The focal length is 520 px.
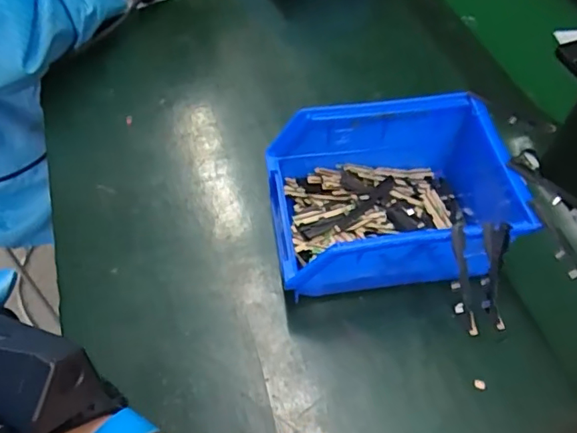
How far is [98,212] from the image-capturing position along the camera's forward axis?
37.3 cm

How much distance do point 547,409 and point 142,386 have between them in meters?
0.232

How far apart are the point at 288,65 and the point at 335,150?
0.499ft

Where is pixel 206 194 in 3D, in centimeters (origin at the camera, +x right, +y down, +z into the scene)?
(-6.0, -1.7, 38.1)

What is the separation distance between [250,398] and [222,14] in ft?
1.272

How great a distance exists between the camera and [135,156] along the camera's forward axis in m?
0.406

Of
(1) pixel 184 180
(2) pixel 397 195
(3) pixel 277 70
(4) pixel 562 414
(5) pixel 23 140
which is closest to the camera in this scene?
(4) pixel 562 414

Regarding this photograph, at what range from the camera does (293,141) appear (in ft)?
1.128

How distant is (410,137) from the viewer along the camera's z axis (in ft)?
1.155

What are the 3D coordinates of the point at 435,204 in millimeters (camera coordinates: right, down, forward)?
(101, -8, 359)

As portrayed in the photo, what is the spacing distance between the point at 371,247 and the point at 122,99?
0.906ft

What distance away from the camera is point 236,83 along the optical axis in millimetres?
464

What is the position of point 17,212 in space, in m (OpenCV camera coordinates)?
(-0.359, -0.006, 0.679)

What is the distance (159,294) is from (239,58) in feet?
0.824

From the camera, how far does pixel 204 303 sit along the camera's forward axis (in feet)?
1.091

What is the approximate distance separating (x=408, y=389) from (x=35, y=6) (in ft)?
1.267

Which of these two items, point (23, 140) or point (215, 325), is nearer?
point (215, 325)

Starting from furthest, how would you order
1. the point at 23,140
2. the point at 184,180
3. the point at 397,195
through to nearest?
the point at 23,140 > the point at 184,180 > the point at 397,195

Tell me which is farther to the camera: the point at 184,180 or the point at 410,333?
the point at 184,180

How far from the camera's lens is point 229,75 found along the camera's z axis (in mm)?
471

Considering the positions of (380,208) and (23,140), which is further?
(23,140)

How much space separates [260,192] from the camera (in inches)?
15.00

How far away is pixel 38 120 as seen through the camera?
600mm
